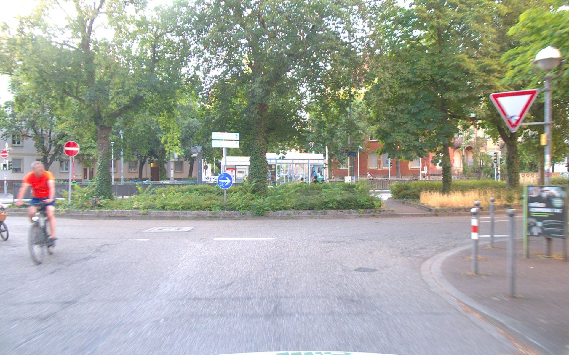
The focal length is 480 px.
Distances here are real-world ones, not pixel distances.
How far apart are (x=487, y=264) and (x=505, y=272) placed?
29.7 inches

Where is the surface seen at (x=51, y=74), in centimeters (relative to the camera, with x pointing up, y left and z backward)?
(380, 946, -1904)

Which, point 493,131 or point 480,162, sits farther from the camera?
point 480,162

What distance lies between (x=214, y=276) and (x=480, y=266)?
412cm

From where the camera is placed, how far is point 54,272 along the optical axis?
759 centimetres

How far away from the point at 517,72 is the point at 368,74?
7884mm

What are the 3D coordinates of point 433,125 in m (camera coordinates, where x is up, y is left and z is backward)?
(1.93, -5.94, -19.74)

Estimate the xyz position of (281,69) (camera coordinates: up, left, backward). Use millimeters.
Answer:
(3476, 285, -16645)

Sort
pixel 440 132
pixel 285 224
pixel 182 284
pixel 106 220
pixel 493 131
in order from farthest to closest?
pixel 493 131 → pixel 440 132 → pixel 106 220 → pixel 285 224 → pixel 182 284

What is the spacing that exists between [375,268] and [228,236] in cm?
498

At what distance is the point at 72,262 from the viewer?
8.71 m

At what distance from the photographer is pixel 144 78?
19456 mm

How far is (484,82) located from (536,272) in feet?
41.5

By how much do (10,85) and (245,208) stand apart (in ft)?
155

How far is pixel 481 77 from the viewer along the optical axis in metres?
18.3

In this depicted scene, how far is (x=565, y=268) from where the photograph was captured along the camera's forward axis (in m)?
7.44

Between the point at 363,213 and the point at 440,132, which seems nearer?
the point at 363,213

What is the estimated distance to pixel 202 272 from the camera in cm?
735

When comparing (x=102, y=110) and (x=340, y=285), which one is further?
(x=102, y=110)

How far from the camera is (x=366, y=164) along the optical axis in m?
72.8

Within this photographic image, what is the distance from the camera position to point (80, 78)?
62.4ft

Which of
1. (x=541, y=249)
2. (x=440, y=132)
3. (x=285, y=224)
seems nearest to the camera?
(x=541, y=249)

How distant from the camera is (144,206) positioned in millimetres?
18285
